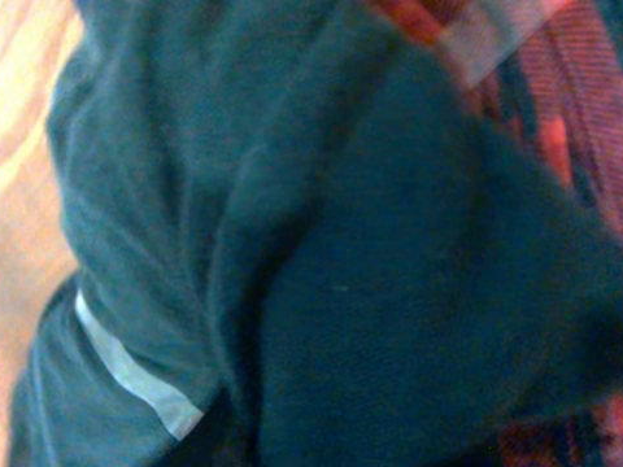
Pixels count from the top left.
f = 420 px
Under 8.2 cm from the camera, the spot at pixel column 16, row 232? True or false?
false

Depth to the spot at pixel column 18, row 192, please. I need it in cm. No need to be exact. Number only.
19

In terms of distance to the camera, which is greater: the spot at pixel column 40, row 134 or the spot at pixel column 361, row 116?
spot at pixel column 40, row 134

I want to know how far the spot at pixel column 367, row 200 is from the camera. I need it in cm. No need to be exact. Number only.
9

